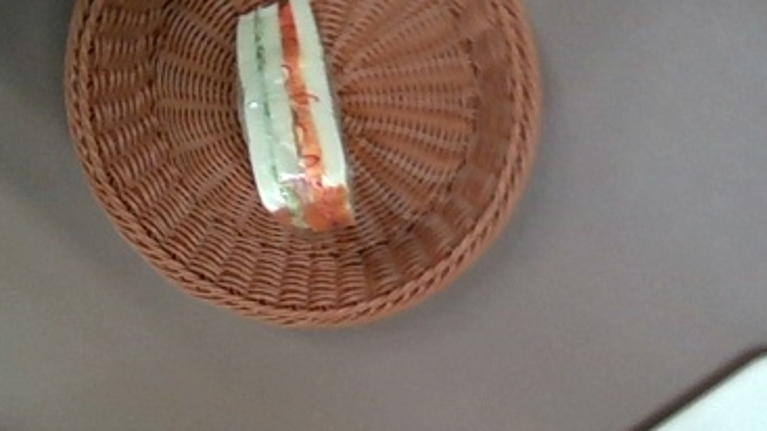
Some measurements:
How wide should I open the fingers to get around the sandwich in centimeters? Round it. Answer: 5
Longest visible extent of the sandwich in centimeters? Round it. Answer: 14
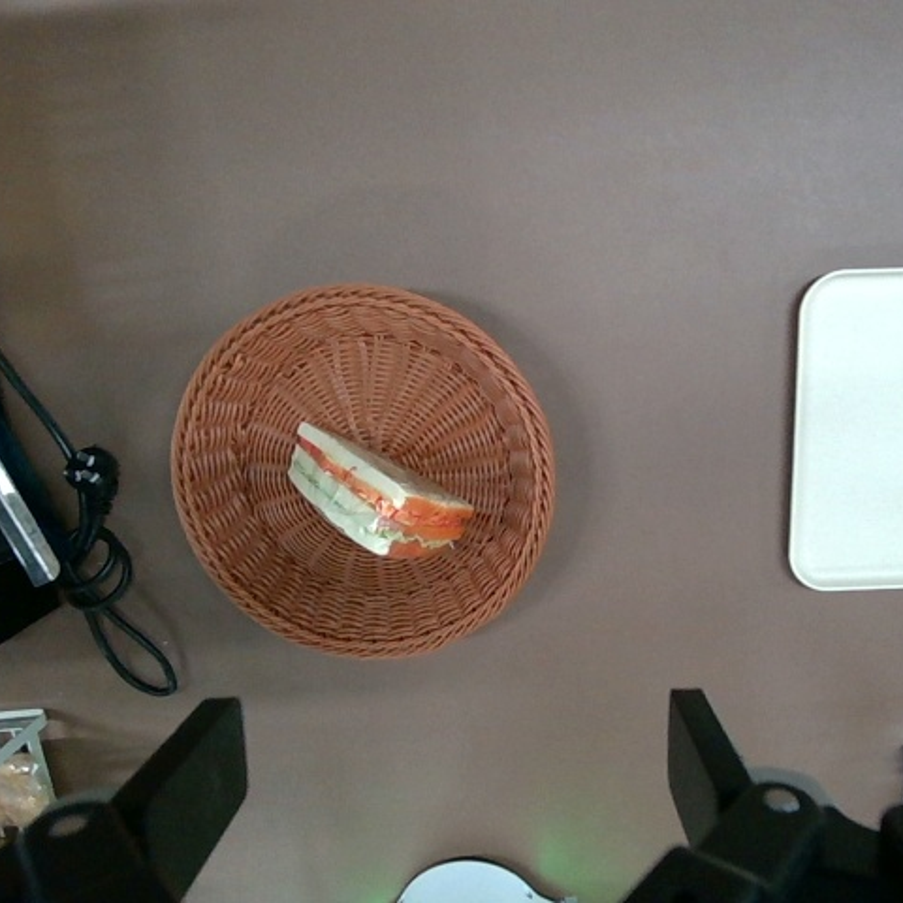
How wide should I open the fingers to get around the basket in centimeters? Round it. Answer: 29
